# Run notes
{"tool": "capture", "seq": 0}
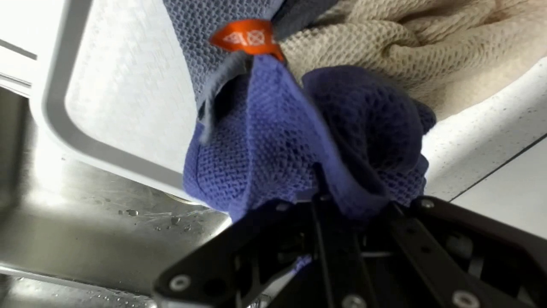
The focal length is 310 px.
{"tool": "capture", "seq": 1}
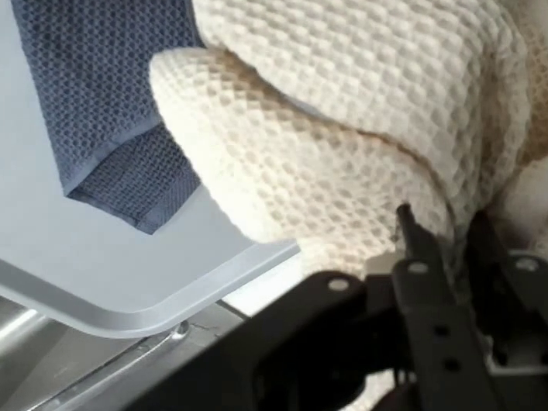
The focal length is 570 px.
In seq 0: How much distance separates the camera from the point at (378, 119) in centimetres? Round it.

14 centimetres

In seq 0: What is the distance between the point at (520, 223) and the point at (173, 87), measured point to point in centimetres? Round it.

38 centimetres

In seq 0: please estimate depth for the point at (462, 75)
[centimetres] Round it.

21 centimetres

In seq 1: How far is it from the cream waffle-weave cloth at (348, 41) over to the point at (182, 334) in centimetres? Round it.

48 centimetres

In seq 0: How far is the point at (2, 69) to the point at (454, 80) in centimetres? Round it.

36 centimetres

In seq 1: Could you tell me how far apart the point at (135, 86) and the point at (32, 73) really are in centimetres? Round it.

6 centimetres

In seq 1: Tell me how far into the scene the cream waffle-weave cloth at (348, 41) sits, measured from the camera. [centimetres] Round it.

14 centimetres

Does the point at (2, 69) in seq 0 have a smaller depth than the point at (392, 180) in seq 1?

No

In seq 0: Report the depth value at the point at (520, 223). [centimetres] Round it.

33 centimetres

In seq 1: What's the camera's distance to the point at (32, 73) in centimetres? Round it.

35 centimetres

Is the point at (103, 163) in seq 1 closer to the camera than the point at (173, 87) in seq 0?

No

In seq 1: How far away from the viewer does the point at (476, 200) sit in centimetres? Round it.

14 centimetres

